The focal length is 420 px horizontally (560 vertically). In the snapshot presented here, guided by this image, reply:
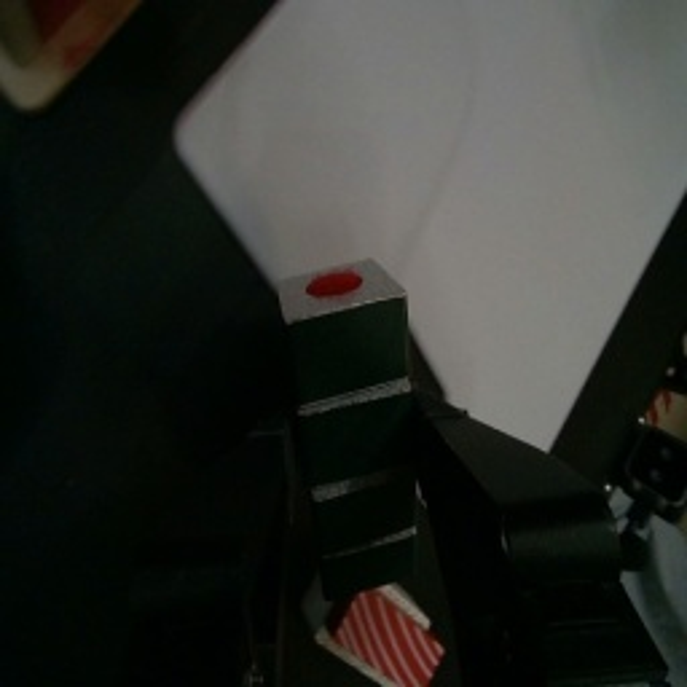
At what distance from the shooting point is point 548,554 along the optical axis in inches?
2.80

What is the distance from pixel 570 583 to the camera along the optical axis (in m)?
0.071

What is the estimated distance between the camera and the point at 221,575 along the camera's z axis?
0.070m

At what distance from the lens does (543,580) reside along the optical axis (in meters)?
0.071

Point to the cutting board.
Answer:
[454,191]

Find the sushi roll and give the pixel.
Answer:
[344,331]

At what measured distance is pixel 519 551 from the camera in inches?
2.80

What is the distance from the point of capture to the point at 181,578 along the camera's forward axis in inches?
2.73
